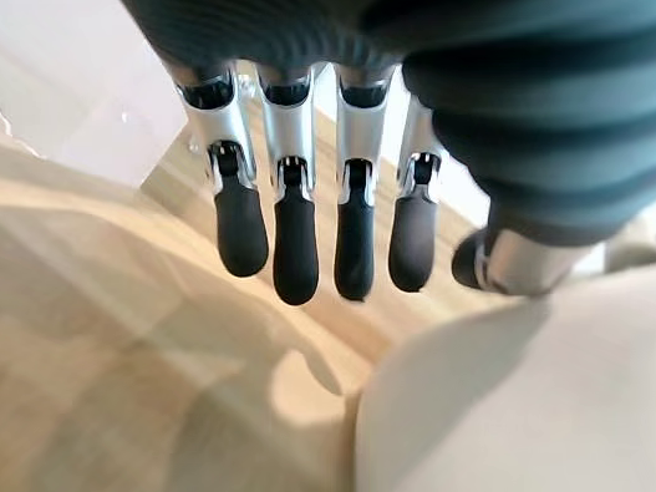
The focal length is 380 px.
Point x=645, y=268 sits 5.5 cm from the camera.
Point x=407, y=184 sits 11.5 cm from the camera.
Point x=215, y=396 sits 6.5 cm from the camera.
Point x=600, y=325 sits 4.7 cm from the camera.
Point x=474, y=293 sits 18.6 cm from the camera.
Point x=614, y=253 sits 6.2 cm from the camera.
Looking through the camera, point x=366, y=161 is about 12.3 cm away.
